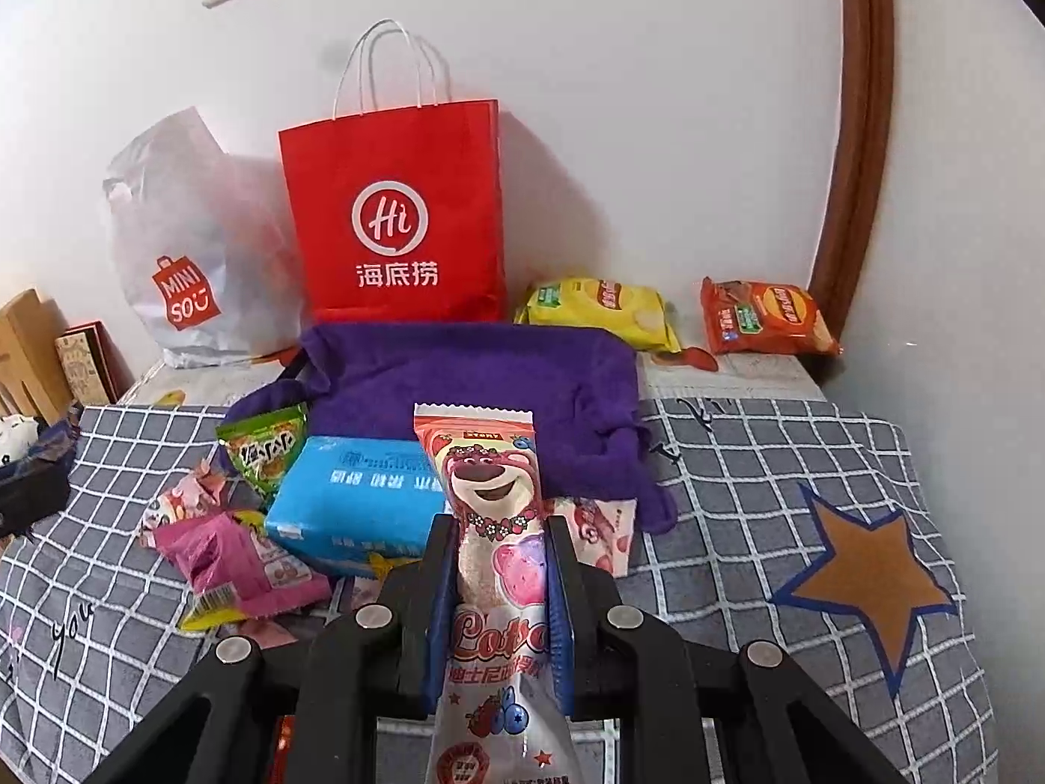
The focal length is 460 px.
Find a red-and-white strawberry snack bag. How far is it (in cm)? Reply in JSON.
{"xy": [504, 782], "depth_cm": 6.6}
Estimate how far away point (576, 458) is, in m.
0.326
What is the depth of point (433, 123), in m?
0.378
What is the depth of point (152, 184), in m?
0.343
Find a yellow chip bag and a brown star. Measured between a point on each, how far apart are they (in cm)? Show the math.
Yellow chip bag: at (575, 302), depth ≈ 51.9 cm
Brown star: at (866, 573), depth ≈ 25.4 cm
Difference across the image ≈ 31.7 cm
Depth difference = 51.9 − 25.4 = 26.5 cm
Straight-line distance = √(difference across the image² + depth difference²) = √(31.7² + 26.5²) = 41.3 cm
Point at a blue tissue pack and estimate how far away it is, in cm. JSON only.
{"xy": [355, 505], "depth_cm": 27.1}
